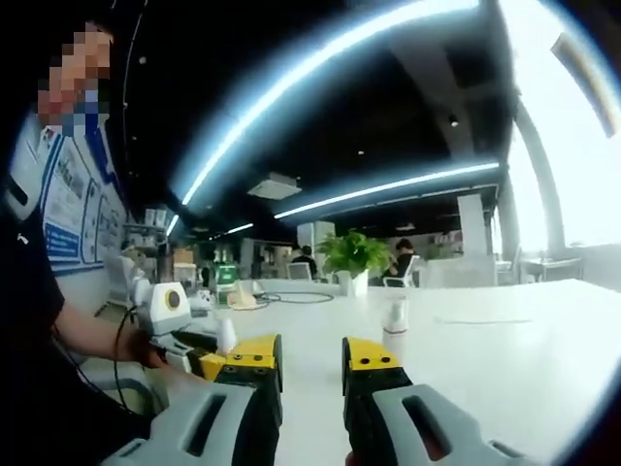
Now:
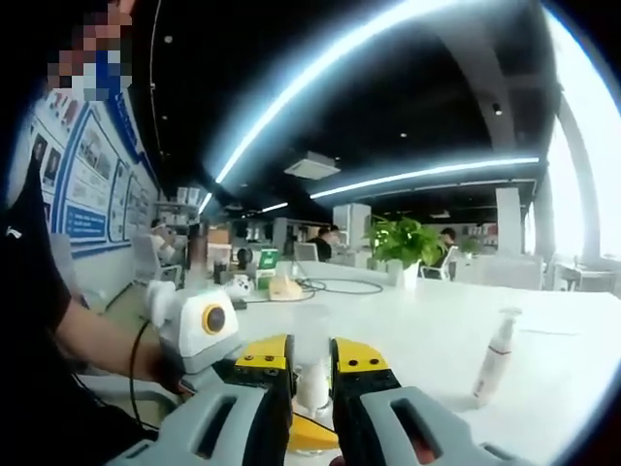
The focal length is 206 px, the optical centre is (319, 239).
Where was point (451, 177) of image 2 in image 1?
[412, 189]
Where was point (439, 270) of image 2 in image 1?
[401, 279]
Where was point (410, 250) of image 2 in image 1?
[356, 261]
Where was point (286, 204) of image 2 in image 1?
[251, 225]
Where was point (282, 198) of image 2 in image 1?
[247, 219]
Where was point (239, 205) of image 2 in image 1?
[205, 227]
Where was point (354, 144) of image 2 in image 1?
[315, 163]
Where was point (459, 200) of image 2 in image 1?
[422, 211]
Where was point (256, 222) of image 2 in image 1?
[224, 244]
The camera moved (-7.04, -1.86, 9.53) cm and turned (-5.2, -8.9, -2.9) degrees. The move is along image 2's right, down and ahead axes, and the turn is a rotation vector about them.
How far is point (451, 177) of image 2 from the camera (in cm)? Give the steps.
In image 1: (412, 189)
Lens distortion: too large to triangulate
Depth by eye ≈ 367.3 cm
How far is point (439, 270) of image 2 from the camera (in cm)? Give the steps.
In image 1: (401, 279)
Lens distortion: too large to triangulate
Depth by eye ≈ 233.5 cm
